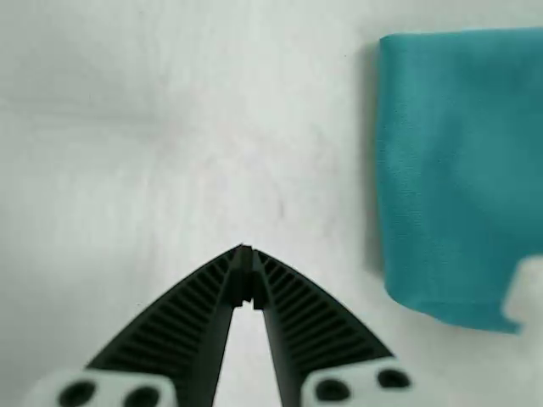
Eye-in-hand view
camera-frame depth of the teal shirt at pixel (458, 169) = 7.0 inches.
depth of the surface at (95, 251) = 7.5 inches.
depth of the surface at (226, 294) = 4.3 inches.
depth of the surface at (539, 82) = 6.6 inches.
